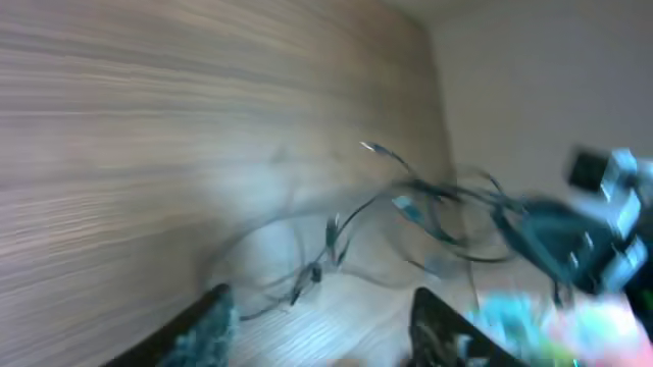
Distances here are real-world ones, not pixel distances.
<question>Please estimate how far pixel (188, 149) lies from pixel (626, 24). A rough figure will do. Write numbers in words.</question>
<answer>Ninety-two centimetres</answer>
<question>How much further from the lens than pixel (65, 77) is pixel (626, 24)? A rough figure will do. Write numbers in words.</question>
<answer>Forty-five centimetres</answer>
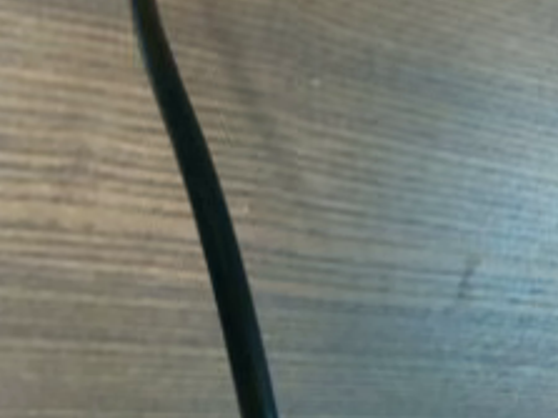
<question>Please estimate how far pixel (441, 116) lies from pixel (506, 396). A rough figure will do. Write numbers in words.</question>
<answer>Eight centimetres</answer>
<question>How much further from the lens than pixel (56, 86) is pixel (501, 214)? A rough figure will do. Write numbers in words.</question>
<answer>Five centimetres</answer>
